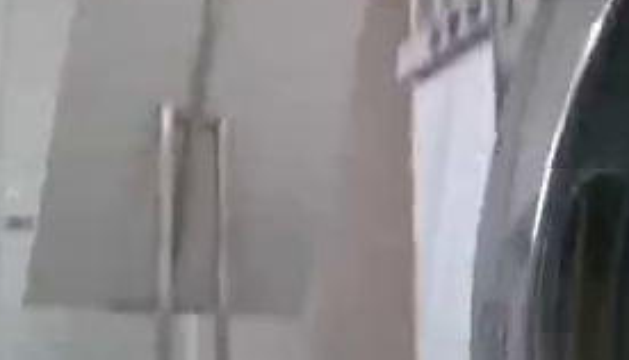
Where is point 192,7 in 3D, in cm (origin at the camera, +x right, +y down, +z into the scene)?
(-23.1, -33.2, 158.9)

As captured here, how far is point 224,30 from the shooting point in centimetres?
164.5

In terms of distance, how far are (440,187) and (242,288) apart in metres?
0.633

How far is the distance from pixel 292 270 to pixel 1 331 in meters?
2.105

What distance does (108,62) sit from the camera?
1498 mm

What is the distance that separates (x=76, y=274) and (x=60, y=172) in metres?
0.198

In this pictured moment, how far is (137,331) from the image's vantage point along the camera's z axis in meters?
3.688

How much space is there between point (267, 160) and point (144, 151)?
0.970 feet

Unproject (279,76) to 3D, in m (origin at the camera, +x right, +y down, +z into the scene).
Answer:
(-0.070, -0.223, 1.731)

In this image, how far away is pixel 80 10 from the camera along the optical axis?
146.0 centimetres

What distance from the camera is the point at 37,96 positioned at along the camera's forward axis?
3.730 meters

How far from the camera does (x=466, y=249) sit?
6.275 ft

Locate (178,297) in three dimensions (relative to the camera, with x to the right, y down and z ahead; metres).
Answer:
(-0.286, 0.255, 1.666)

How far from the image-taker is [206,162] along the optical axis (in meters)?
1.674

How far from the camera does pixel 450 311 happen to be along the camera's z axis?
196.3 cm

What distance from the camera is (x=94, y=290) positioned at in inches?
60.50
